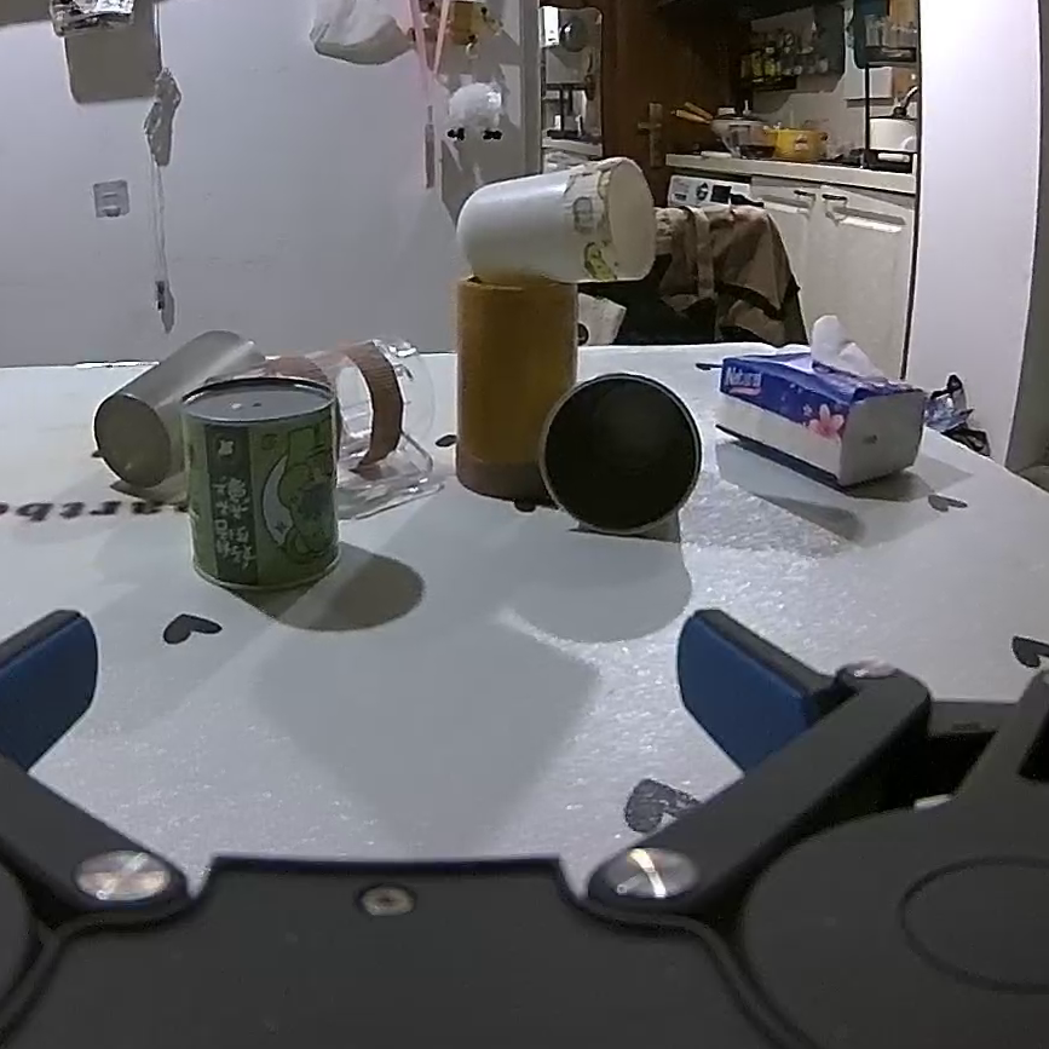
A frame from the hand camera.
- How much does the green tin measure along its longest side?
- 9.7 cm
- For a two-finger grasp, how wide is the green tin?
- 6.4 cm
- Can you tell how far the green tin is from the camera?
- 37.0 cm
